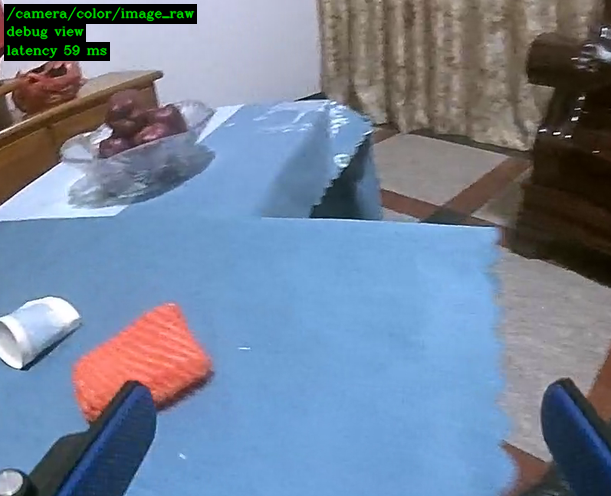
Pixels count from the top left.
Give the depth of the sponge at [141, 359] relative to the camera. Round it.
approximately 32 centimetres
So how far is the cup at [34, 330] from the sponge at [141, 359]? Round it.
approximately 15 centimetres
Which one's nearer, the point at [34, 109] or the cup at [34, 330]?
the cup at [34, 330]
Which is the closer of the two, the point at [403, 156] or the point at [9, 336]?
the point at [9, 336]
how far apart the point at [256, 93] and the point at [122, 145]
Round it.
approximately 171 centimetres
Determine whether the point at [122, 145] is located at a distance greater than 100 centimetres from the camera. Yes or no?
no
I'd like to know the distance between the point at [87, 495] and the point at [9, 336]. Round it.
approximately 39 centimetres
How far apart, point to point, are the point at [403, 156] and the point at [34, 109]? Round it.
approximately 151 centimetres
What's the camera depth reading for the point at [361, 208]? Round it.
approximately 112 centimetres
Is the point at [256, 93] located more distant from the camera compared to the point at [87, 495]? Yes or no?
yes
